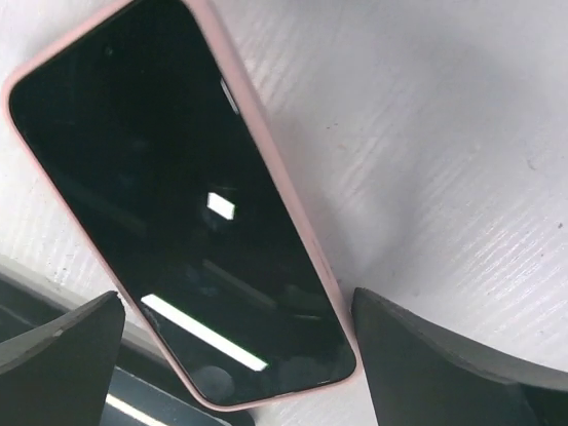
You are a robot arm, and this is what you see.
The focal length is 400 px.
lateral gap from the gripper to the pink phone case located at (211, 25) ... Left by 7 millimetres
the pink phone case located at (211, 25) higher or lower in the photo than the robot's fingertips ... Higher
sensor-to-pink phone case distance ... 112 millimetres
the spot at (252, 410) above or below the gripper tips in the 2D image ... Below
